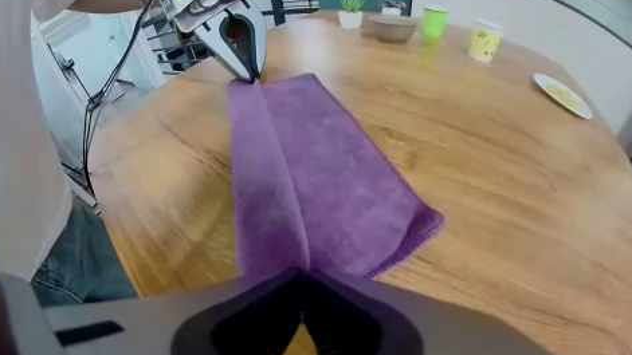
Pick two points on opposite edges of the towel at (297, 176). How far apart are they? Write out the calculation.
Physical span ≈ 14.8 cm
Edge pixels: (232, 180), (397, 172)
Span in pixels = √((397 - 232)² + (180 - 172)²) = 165 px
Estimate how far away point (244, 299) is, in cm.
6.9
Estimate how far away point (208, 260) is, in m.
0.139
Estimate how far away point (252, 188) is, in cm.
16.8
